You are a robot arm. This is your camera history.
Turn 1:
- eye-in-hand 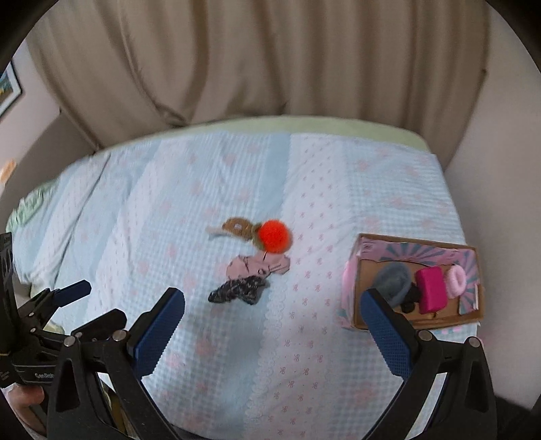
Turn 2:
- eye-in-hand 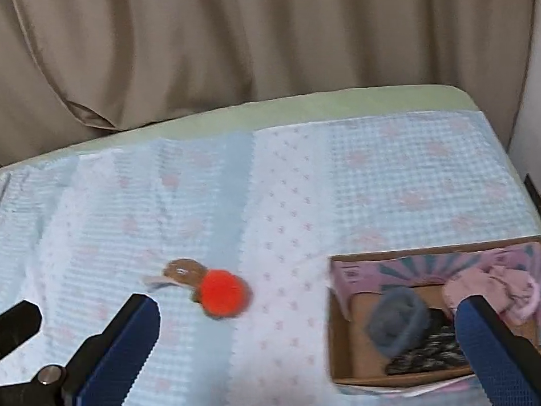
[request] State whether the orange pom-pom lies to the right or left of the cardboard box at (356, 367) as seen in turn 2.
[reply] Left.
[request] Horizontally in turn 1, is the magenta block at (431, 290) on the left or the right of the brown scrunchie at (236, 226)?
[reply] Right.
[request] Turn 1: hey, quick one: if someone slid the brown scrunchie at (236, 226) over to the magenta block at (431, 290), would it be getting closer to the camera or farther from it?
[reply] Closer.
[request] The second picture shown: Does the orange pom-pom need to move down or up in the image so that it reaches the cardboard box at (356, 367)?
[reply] Down.
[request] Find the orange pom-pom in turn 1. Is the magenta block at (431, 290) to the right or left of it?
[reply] Right.
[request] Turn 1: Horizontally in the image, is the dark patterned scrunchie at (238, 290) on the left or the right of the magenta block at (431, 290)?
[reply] Left.
